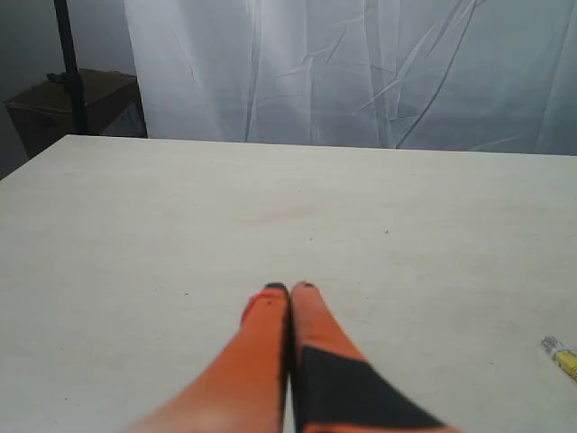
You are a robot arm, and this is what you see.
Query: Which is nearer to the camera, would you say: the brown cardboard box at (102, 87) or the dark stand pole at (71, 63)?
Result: The dark stand pole.
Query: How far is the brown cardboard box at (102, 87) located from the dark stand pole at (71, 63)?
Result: 4.9 inches.
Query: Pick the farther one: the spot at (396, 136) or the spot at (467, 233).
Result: The spot at (396, 136).
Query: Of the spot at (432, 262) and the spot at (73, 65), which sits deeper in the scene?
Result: The spot at (73, 65).
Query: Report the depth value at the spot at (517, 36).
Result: 29.6 inches.
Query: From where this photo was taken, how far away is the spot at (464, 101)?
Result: 31.9 inches.
